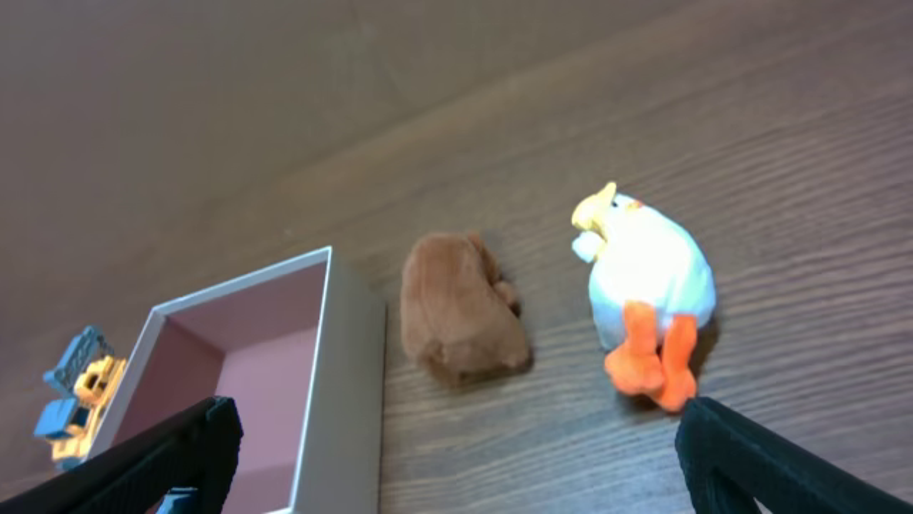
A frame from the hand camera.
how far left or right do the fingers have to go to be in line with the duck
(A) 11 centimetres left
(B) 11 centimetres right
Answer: (B) 11 centimetres right
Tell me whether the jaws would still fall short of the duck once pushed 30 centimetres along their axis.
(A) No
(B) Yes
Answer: (A) No
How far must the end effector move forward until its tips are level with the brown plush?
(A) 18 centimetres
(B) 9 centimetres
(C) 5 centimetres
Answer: (A) 18 centimetres
